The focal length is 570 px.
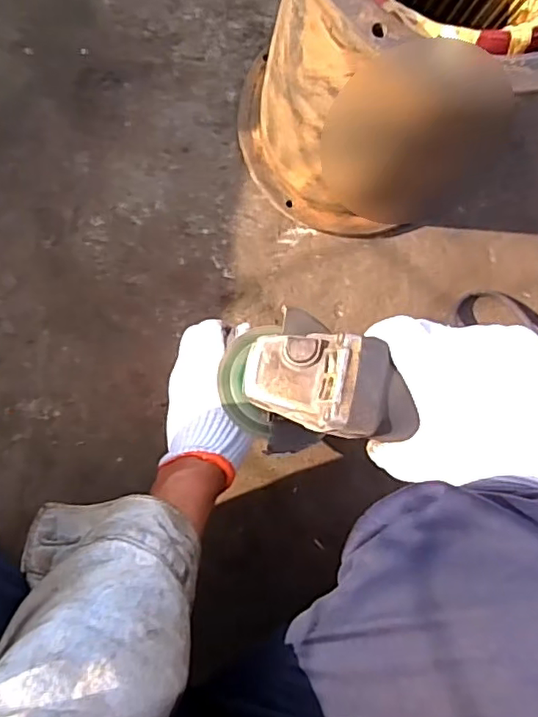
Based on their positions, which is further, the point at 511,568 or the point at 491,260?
the point at 491,260

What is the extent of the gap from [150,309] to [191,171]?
162 mm

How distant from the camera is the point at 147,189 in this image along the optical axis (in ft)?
2.00

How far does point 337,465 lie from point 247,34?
489 millimetres

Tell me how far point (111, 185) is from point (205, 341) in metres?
0.24

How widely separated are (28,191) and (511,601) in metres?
0.56

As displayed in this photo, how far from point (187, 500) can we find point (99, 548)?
0.08 metres

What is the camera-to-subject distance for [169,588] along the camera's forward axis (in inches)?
13.73

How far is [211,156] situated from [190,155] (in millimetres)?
24

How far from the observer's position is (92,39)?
61.2 centimetres

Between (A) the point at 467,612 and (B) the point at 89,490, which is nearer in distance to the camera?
(A) the point at 467,612

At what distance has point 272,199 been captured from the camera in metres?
0.63

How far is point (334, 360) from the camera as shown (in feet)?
1.21

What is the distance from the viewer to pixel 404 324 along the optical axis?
38.1 centimetres

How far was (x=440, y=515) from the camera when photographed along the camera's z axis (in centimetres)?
28.3

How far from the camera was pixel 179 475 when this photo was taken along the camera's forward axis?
42.6 centimetres

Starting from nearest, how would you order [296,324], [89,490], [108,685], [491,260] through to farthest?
[108,685], [296,324], [89,490], [491,260]

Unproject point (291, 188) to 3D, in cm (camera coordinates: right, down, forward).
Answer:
(2.1, -18.3, 61.1)

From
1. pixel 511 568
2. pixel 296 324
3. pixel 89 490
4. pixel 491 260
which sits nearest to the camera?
pixel 511 568

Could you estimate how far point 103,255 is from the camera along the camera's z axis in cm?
59.7

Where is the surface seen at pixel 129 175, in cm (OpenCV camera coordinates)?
(-15.4, -20.0, 60.6)

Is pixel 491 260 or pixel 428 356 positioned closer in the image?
pixel 428 356

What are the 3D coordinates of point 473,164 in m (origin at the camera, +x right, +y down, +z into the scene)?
(0.224, -0.217, 0.649)
